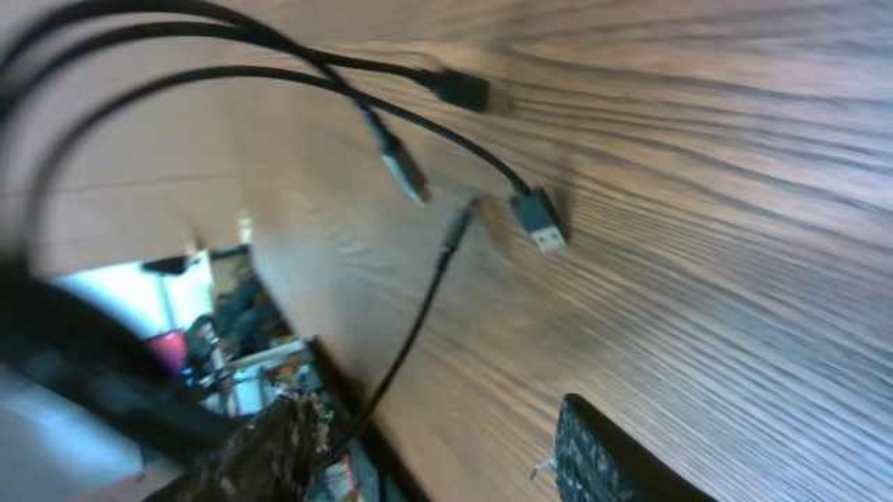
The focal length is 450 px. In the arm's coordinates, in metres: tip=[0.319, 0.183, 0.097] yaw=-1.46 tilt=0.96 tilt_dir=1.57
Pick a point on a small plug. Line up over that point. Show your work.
Small plug: at (532, 207)
Going straight down, the gripper lands at: (703, 292)
Error right in the picture: about -0.074 m
Error up in the picture: about 0.015 m
Picture right, in the arm's axes = (cos(yaw), sin(yaw)) = (cos(-1.46), sin(-1.46)) = (0.111, -0.994)
Picture up, in the arm's axes = (-sin(yaw), cos(yaw)) = (0.994, 0.111)
Move = error right * picture right + error up * picture up = -0.074 * (0.111, -0.994) + 0.015 * (0.994, 0.111) = (0.007, 0.075) m
Target = tip + move = (0.319, 0.183) + (0.007, 0.075) = (0.326, 0.258) m
Distance to move = sqrt(0.007^2 + 0.075^2) = 0.075 m
Already lined up (within 0.02 m)? 0.075 >= 0.02, so no
